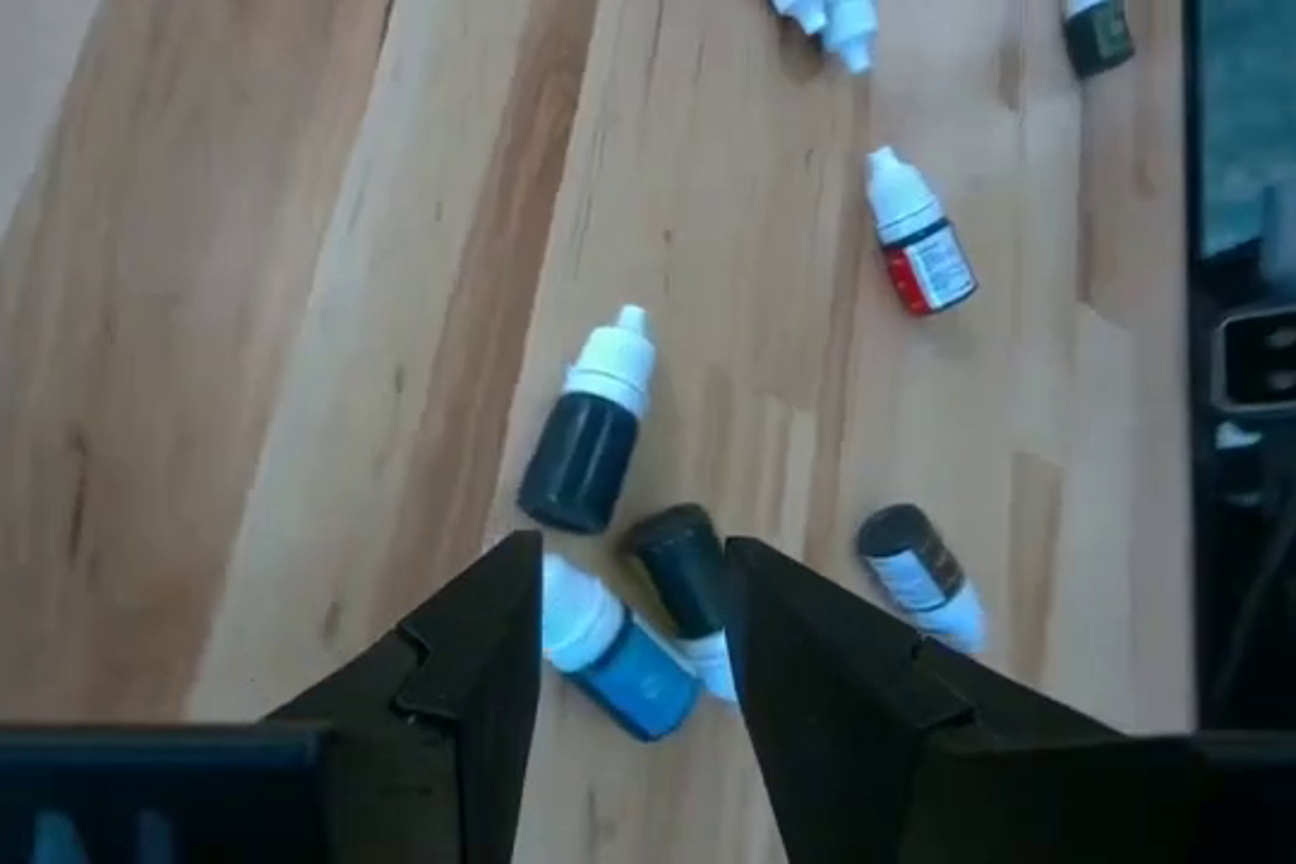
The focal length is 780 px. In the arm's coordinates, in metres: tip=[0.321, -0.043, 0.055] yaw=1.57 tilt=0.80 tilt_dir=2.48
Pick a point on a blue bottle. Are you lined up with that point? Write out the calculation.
Blue bottle: pixel (615, 666)
Spot straight below the gripper: (487, 593)
Gap right in the image ≈ 0.021 m
Gap up in the image ≈ -0.014 m
Image right, in the arm's axes = (cos(yaw), sin(yaw)) = (cos(1.57), sin(1.57)) = (0.001, 1.000)
Image up, in the arm's axes = (-sin(yaw), cos(yaw)) = (-1.000, 0.001)
Move = gap right * image right + gap up * image up = 0.021 * (0.001, 1.000) + (-0.014) * (-1.000, 0.001) = (0.014, 0.021) m
Goal = tip + move = (0.321, -0.043) + (0.014, 0.021) = (0.335, -0.022) m
Length of the move = sqrt(0.014^2 + 0.021^2) = 0.025 m
Lined up (within 0.02 m)? 0.025 >= 0.02, so no
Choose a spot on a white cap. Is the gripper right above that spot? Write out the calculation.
White cap: pixel (613, 366)
Spot straight below the gripper: (487, 593)
Gap right in the image ≈ 0.019 m
Gap up in the image ≈ 0.045 m
Image right, in the arm's axes = (cos(yaw), sin(yaw)) = (cos(1.57), sin(1.57)) = (0.001, 1.000)
Image up, in the arm's axes = (-sin(yaw), cos(yaw)) = (-1.000, 0.001)
Move = gap right * image right + gap up * image up = 0.019 * (0.001, 1.000) + 0.045 * (-1.000, 0.001) = (-0.045, 0.019) m
Goal = tip + move = (0.321, -0.043) + (-0.045, 0.019) = (0.276, -0.024) m
Length of the move = sqrt((-0.045)^2 + 0.019^2) = 0.049 m
Lined up (within 0.02 m)? 0.049 >= 0.02, so no
